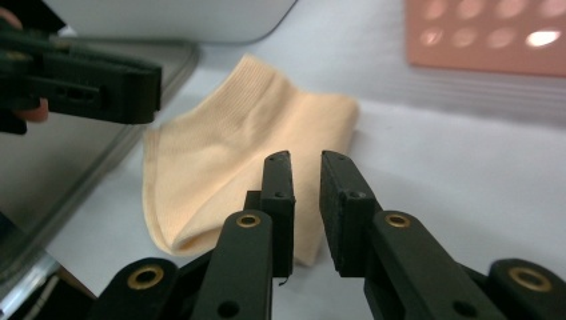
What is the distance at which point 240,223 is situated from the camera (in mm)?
61

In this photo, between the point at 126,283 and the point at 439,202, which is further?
the point at 439,202

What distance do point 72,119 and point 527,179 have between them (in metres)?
0.314

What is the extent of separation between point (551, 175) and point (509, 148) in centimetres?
1.8

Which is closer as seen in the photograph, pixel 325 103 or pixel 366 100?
pixel 325 103

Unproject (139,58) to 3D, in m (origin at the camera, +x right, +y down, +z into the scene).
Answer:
(-0.138, -0.099, 0.279)

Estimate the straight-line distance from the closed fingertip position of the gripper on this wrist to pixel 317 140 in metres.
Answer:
0.023

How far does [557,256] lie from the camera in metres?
0.100

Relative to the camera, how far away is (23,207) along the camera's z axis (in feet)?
0.644

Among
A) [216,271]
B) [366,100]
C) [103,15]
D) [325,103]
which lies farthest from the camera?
[103,15]

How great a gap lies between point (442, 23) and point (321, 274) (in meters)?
0.133

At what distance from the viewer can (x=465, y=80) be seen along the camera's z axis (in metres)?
0.155

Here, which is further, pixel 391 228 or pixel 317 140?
pixel 317 140

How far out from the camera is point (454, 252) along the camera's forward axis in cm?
11.0

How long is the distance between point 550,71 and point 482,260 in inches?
3.97

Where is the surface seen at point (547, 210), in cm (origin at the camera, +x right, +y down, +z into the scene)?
(10.0, 1.9, 10.9)

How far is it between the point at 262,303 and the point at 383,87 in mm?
156

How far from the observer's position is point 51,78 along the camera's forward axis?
110mm

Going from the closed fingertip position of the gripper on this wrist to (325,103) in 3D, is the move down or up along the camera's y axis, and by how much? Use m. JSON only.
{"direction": "up", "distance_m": 0.034}

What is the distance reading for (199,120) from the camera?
13.8cm

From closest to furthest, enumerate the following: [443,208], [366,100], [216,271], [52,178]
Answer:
[216,271] → [443,208] → [366,100] → [52,178]

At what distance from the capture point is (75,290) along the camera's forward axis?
15.3 cm

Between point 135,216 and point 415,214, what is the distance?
150 millimetres

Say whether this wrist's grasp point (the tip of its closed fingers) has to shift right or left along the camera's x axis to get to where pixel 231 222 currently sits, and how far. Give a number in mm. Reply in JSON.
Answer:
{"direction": "left", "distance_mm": 19}

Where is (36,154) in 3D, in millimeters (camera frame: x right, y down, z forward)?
(-199, -5, 234)

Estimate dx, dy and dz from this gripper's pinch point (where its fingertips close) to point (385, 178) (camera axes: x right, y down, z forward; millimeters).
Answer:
(40, 2, 24)

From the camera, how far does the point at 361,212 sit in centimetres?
7.0
